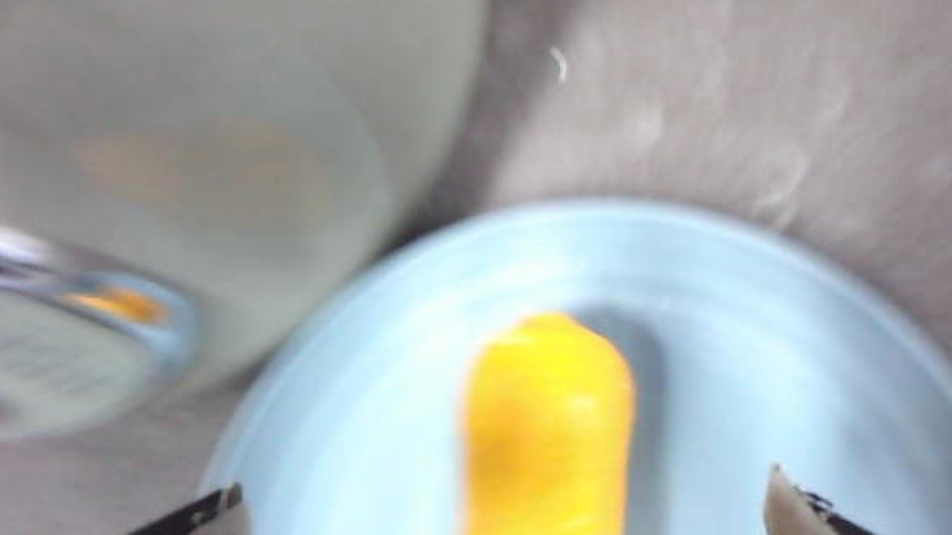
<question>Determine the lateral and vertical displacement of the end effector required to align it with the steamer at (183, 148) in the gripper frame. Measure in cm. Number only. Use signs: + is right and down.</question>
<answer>(-6.3, -5.8)</answer>
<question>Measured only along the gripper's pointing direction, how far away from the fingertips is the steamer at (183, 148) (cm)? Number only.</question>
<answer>3.5</answer>
